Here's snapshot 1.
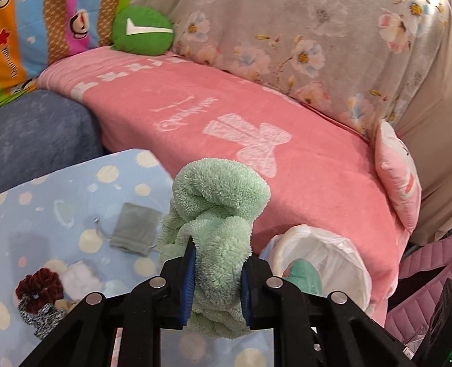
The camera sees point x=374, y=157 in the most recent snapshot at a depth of 0.818 m.
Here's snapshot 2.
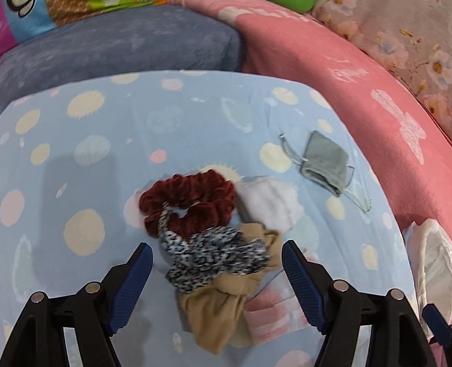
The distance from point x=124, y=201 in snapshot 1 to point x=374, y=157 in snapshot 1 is 1.004 m.
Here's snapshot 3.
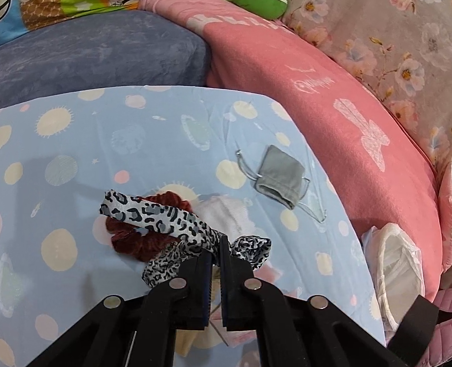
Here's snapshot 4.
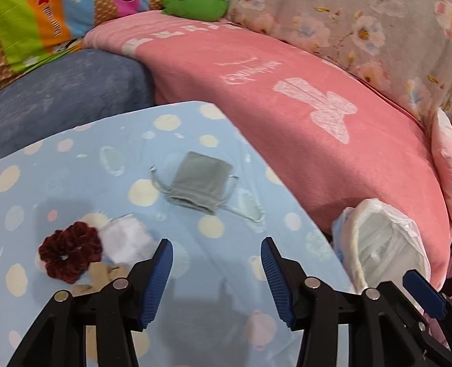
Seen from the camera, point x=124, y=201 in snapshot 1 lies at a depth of 0.381 m.
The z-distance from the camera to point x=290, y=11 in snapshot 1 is 0.679 m.
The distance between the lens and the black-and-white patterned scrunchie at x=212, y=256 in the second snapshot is 0.146 m.
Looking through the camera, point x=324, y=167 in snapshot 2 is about 0.269 m away.
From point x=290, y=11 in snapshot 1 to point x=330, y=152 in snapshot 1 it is 0.646 m.
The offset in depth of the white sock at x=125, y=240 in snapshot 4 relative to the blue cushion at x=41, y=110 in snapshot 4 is -0.159 m.
